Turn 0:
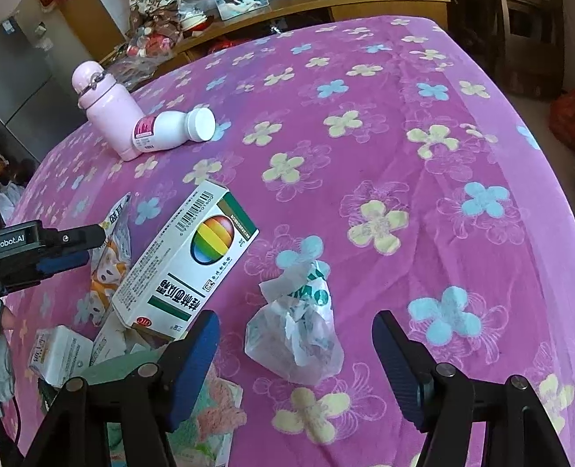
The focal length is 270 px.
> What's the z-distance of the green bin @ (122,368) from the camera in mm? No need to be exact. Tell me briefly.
Somewhere near 112 mm.
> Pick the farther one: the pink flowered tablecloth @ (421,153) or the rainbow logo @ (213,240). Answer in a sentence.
The more distant is the pink flowered tablecloth.
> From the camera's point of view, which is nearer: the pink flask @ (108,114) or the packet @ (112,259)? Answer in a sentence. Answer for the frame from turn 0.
The packet is closest.
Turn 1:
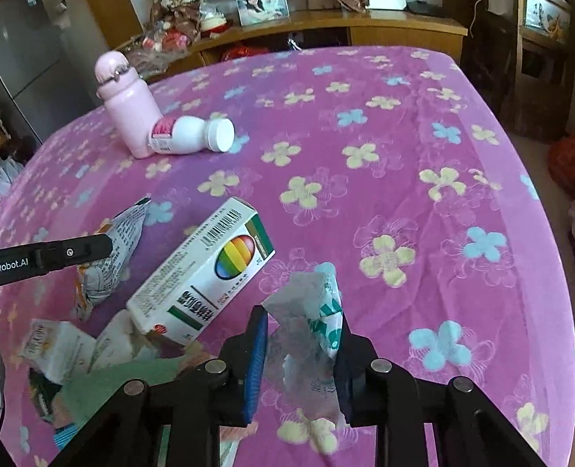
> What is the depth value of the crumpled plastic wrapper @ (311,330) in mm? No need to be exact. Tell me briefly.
Maybe 93 mm.
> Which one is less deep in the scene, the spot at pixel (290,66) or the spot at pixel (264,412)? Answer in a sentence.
The nearer one is the spot at pixel (264,412).
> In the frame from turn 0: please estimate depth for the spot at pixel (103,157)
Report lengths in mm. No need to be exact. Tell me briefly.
Close to 414 mm.
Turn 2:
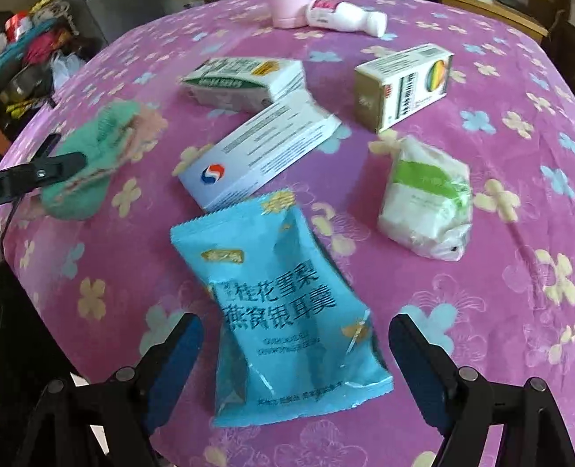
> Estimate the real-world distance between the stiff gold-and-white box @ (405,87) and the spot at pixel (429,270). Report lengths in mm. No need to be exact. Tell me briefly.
Estimated: 133 mm.
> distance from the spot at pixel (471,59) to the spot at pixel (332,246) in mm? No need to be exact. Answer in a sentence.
My estimate is 341 mm.
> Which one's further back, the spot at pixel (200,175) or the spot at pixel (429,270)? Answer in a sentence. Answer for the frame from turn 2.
The spot at pixel (200,175) is deeper.
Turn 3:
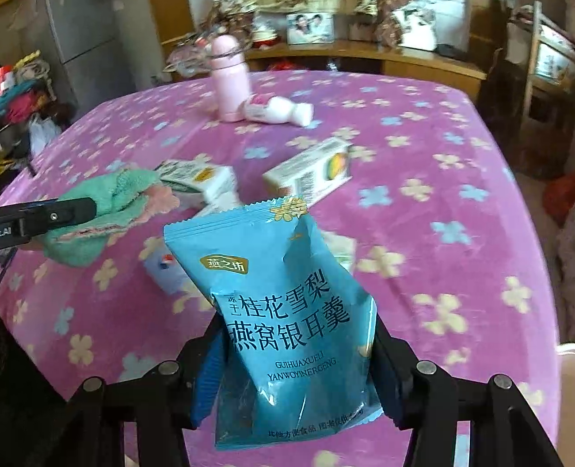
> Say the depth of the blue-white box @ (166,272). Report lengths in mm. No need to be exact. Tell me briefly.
Looks like 233 mm.
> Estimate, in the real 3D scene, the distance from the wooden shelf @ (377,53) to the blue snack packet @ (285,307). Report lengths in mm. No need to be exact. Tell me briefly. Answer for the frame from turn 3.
Best guess: 1409 mm.
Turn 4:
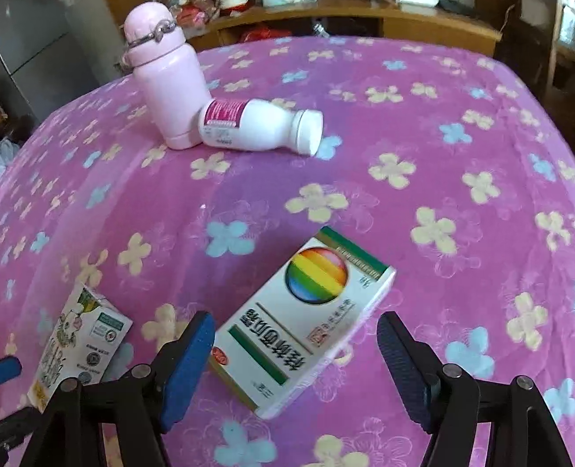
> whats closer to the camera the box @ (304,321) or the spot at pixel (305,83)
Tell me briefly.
Looks like the box @ (304,321).
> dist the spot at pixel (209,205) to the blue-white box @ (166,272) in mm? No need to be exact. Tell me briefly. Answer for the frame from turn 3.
Just about 89 mm.
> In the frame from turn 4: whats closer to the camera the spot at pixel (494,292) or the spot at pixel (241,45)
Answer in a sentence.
The spot at pixel (494,292) sits closer.
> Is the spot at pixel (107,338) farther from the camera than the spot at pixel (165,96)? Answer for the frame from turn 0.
no
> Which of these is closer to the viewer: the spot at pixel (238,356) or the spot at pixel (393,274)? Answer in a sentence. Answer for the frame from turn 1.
That's the spot at pixel (238,356).
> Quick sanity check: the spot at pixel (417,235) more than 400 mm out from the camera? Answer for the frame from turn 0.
no
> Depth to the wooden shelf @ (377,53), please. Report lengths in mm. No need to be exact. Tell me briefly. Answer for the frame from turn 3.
Depth: 1079 mm.
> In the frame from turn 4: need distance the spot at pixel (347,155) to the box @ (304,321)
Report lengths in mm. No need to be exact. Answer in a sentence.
I'd say 155 mm.
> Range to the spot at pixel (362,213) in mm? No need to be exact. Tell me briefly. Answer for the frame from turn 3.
Estimated at 281 mm.
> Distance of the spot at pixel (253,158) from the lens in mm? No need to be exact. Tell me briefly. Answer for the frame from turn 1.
285 mm or so.
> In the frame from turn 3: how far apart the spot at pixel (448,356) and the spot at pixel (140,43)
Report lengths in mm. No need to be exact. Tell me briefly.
About 2537 mm, straight-line.
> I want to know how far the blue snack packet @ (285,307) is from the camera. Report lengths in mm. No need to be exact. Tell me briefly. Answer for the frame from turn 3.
About 108 mm.
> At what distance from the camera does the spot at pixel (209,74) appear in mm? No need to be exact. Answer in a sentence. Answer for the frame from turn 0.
I'd say 442 mm.
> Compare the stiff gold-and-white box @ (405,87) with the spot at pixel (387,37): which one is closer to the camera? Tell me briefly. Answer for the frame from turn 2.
Should be the stiff gold-and-white box @ (405,87).
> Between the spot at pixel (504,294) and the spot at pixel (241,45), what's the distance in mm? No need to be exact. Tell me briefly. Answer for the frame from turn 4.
About 616 mm, straight-line.
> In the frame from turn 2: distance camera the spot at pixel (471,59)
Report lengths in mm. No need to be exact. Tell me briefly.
Approximately 247 mm.
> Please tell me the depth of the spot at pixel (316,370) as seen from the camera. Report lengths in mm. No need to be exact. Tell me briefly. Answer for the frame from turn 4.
127 mm.
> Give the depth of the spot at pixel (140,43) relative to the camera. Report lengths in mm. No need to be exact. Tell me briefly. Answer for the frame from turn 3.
Looks like 1574 mm.
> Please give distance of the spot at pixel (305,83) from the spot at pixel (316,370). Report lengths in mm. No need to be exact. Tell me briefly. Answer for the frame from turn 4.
Best guess: 330 mm.
